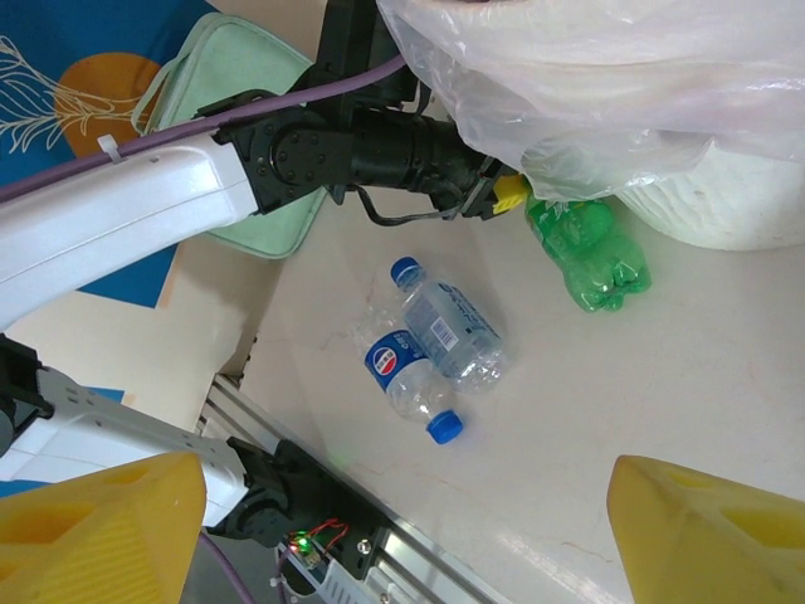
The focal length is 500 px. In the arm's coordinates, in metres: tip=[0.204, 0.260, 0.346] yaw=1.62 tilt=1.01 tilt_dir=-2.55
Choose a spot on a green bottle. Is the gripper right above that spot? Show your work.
Green bottle: at (601, 264)
Spot straight below the gripper: (712, 482)
Offset right in the image ≈ -0.039 m
Offset up in the image ≈ 0.155 m
Image right, in the arm's axes = (cos(yaw), sin(yaw)) = (cos(1.62), sin(1.62)) = (-0.049, 0.999)
Image up, in the arm's axes = (-sin(yaw), cos(yaw)) = (-0.999, -0.049)
Move = offset right * image right + offset up * image up = -0.039 * (-0.049, 0.999) + 0.155 * (-0.999, -0.049) = (-0.153, -0.047) m
New position = tip + move = (0.204, 0.260) + (-0.153, -0.047) = (0.051, 0.213) m
Distance to move = sqrt((-0.153)^2 + (-0.047)^2) = 0.160 m
Lined up (within 0.02 m)? 0.160 >= 0.02, so no
